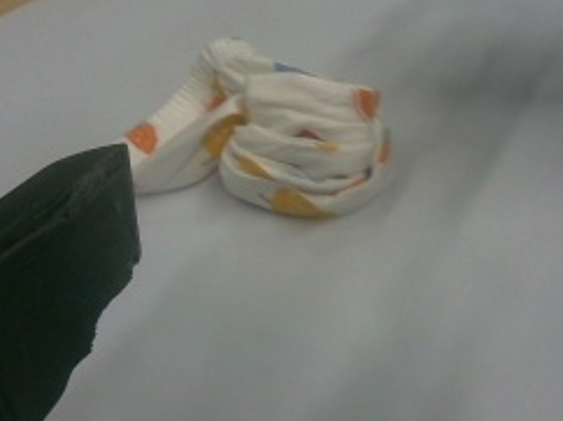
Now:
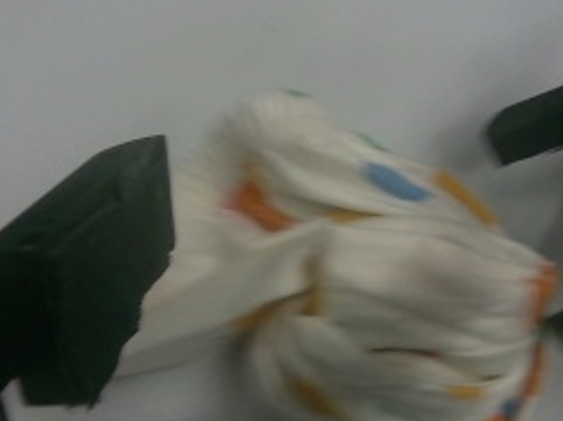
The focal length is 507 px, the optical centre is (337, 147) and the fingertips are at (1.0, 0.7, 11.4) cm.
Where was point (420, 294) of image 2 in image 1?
[292, 97]
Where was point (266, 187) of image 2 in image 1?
[224, 90]
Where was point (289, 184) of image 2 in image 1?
[235, 84]
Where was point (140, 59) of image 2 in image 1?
[151, 47]
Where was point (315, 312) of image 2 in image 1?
[246, 122]
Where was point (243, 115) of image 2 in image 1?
[207, 52]
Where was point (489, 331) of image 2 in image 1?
[335, 114]
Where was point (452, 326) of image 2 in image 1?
[313, 112]
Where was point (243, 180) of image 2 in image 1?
[213, 94]
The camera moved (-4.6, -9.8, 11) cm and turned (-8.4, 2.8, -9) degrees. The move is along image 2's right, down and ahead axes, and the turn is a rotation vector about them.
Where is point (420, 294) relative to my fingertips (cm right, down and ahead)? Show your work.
Match in image 1: (292, 97)
Lens distortion: small
Without the rotation = (292, 97) rotated by (8.4, -2.8, 9) degrees = (280, 11)
Parallax in y = 11 - 294 = -283 px
Pixels from centre = 11 - 147 = -136 px
Depth = (focal length * move down - pixels from centre * move ahead) / parallax = (507 * (-9.8) - (-136) * 11) / (-283) = (-4968.6 - (-1496)) / (-283) = -3472.6 / (-283) = 12.3 cm
Right of the camera = (x - centre x) * depth / focal length = (420 - 337) * 12.3 / 507 = 2.0 cm
Down from the camera = (y - centre y) * depth / focal length = (294 - 147) * 12.3 / 507 = 3.6 cm
Offset = (right, down, depth) - fingertips = (2.0, 3.6, 12.3) - (1.0, 0.7, 11.4) = (1.0, 2.9, 0.9) cm
Between the fingers? no
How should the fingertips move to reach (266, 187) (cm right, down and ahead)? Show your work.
Match in image 1: (224, 90)
Lens distortion: small
Without the rotation = (224, 90) rotated by (8.4, -2.8, 9) degrees = (211, -8)
Parallax in y = -8 - 187 = -195 px
Pixels from centre = -8 - 147 = -155 px
Depth = (focal length * move down - pixels from centre * move ahead) / parallax = (507 * (-9.8) - (-155) * 11) / (-195) = (-4968.6 - (-1705)) / (-195) = -3263.6 / (-195) = 16.7 cm
Right of the camera = (x - centre x) * depth / focal length = (266 - 337) * 16.7 / 507 = -2.3 cm
Down from the camera = (y - centre y) * depth / focal length = (187 - 147) * 16.7 / 507 = 1.3 cm
Offset = (right, down, depth) - fingertips = (-2.3, 1.3, 16.7) - (1.0, 0.7, 11.4) = (-3.3, 0.6, 5.3) cm
Between the fingers? no
